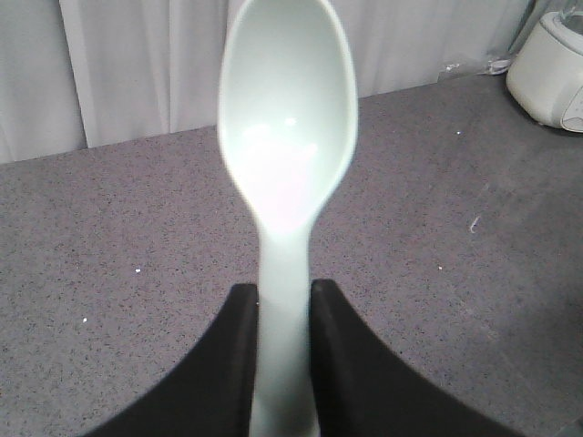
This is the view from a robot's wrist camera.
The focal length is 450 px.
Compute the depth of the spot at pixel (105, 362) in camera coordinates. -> Maybe 19.7 inches.
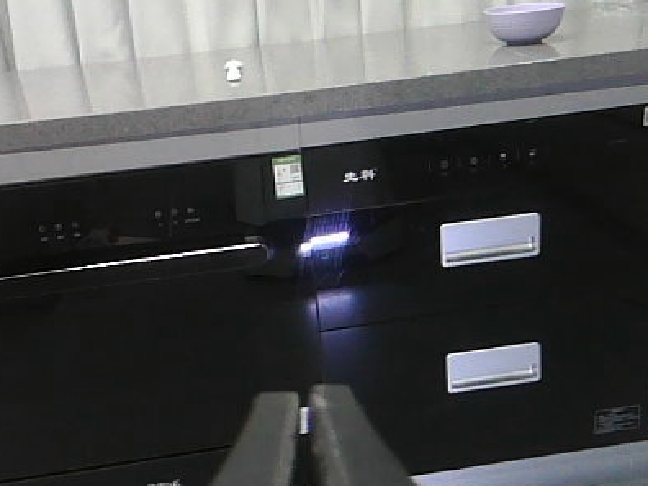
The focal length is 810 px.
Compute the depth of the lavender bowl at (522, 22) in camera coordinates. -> Maybe 53.1 inches.
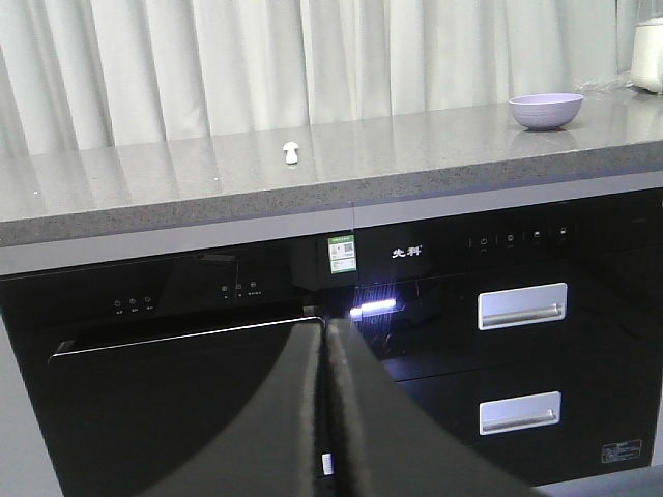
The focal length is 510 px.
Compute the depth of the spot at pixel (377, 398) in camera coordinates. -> Maybe 3.3 inches.
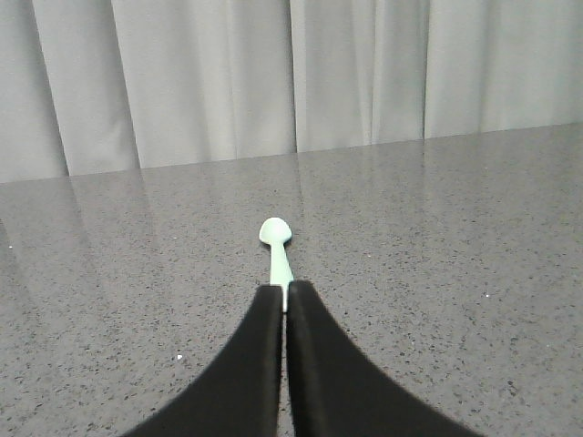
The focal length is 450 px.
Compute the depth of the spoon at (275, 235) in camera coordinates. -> Maybe 17.7 inches.
